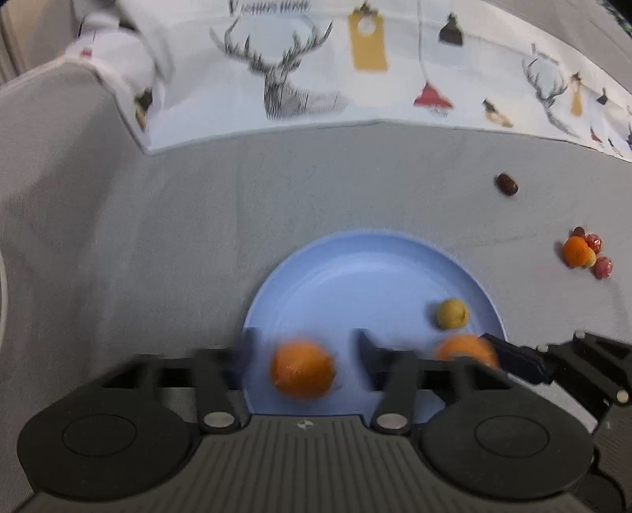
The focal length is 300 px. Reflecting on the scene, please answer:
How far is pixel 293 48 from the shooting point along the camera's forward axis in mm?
363

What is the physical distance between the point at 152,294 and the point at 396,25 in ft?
1.704

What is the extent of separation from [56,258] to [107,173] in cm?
12.3

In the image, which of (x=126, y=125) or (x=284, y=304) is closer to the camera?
(x=284, y=304)

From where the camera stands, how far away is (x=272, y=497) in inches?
1.52

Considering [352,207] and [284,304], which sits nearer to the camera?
[284,304]

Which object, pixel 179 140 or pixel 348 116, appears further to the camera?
pixel 348 116

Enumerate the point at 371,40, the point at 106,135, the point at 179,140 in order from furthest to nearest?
the point at 371,40, the point at 179,140, the point at 106,135

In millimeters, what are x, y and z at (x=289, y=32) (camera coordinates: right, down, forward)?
(-28, -354, 348)

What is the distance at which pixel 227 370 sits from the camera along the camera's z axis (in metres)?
0.086

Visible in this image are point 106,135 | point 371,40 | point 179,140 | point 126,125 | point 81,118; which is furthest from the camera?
point 371,40

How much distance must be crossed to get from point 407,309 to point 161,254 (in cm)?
21.7

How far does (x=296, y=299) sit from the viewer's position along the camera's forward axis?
214mm

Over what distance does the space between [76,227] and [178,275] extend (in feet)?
0.340

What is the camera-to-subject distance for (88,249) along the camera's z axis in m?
0.207

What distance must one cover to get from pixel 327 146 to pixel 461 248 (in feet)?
0.630

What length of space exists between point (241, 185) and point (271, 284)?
0.137 m

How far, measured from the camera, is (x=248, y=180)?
29.8 centimetres

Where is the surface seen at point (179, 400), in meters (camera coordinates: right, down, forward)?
(-0.088, 0.094, 0.172)

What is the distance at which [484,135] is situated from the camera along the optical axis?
1.224 feet

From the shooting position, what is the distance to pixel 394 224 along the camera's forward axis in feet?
0.888

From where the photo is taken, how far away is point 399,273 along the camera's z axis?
23.0 centimetres

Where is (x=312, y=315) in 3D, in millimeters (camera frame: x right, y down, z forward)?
(4, 38, 211)
